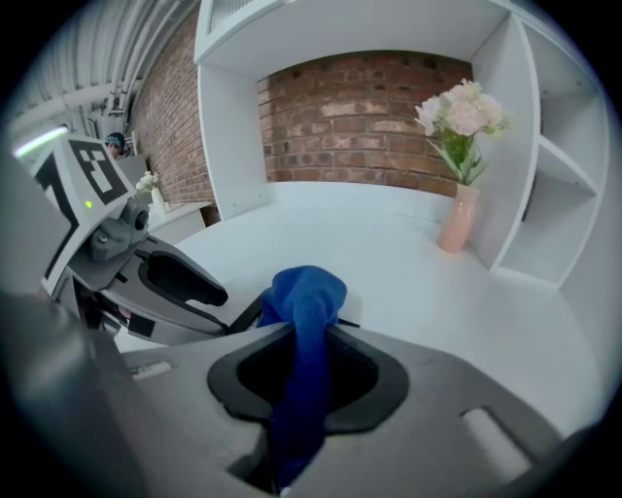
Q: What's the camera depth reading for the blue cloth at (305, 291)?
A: ~11 centimeters
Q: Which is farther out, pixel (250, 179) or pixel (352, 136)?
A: Pixel (250, 179)
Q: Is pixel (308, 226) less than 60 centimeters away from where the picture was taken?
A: Yes
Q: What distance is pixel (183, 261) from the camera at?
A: ~13 centimeters
